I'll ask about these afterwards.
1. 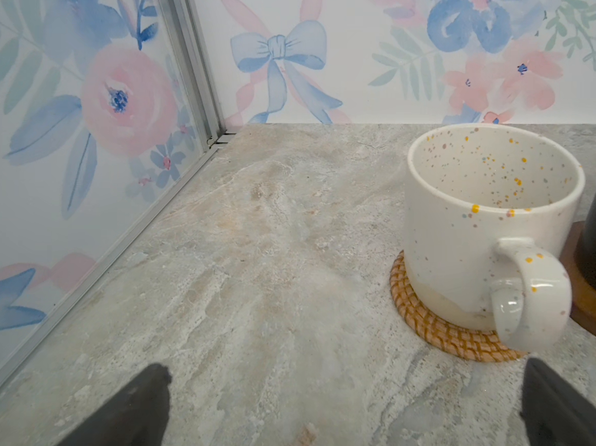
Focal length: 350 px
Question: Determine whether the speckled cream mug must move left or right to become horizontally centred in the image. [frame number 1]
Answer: left

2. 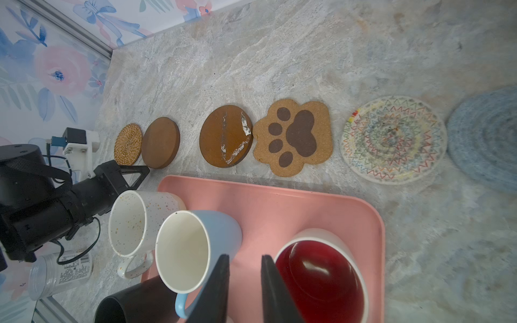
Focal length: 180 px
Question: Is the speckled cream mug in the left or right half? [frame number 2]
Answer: left

